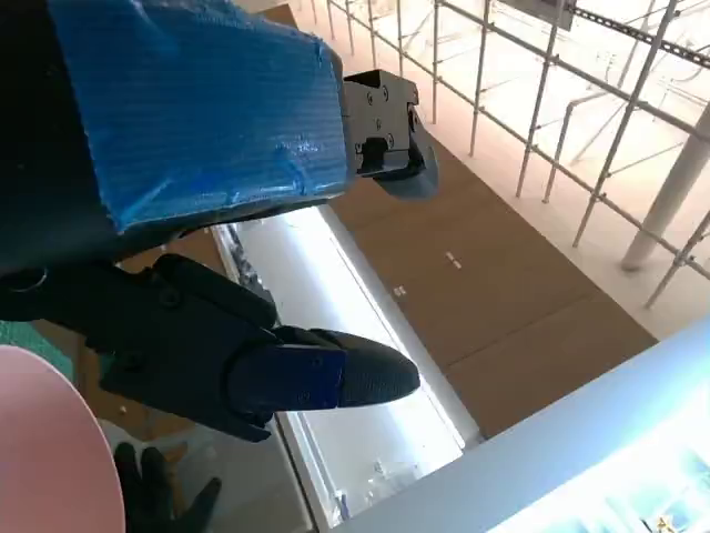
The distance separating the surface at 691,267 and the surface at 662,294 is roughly 0.2 metres.
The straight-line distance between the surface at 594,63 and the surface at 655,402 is 2.4 metres.
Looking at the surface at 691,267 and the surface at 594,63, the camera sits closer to the surface at 691,267.
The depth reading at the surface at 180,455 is 1.5 metres.
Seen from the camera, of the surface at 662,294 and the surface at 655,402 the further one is the surface at 662,294.
